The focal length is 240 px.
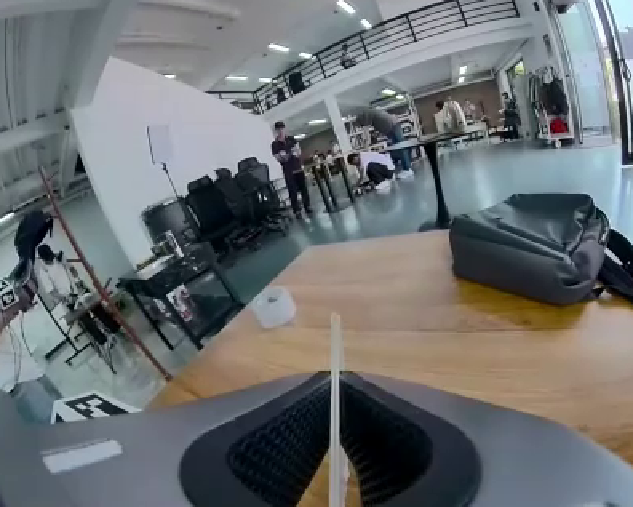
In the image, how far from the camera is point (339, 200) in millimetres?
3985

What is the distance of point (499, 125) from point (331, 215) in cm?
497.9

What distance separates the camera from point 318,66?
501.1 centimetres

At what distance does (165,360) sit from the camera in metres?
1.949

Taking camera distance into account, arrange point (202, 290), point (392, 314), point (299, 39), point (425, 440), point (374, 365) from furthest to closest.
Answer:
point (299, 39) > point (202, 290) > point (392, 314) > point (374, 365) > point (425, 440)

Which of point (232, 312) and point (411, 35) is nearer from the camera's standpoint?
point (232, 312)

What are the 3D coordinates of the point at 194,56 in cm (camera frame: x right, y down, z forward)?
(-271.2, -419.6, 407.8)

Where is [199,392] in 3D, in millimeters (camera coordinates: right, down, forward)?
(-267, 309, 475)

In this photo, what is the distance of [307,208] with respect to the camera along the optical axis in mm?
3847

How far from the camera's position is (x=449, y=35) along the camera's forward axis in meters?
3.543

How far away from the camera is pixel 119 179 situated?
7.791 feet

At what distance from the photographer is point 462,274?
0.496m

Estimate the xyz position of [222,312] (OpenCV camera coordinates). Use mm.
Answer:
(-691, 434, 1711)

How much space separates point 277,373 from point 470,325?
388 mm

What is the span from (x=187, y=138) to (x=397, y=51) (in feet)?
15.022

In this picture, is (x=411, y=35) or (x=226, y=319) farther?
(x=411, y=35)

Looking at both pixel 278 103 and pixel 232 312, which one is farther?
pixel 278 103

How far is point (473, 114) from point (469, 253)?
641.4 cm

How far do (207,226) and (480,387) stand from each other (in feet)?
10.406

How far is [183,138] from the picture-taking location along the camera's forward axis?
324.0 centimetres

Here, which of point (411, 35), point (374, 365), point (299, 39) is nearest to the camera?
point (374, 365)

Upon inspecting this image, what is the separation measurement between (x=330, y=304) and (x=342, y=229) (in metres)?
2.127

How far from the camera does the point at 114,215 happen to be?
7.551 feet
